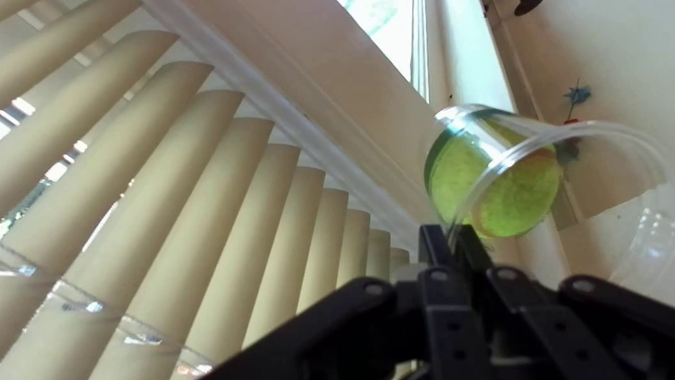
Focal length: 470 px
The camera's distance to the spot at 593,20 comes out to 107.9 centimeters.
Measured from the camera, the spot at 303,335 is 10.1 centimeters away.
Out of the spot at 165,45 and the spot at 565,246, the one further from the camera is the spot at 565,246.
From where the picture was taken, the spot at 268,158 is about 24.1 centimeters away.
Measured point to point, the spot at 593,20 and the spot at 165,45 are 115.5 centimeters apart.
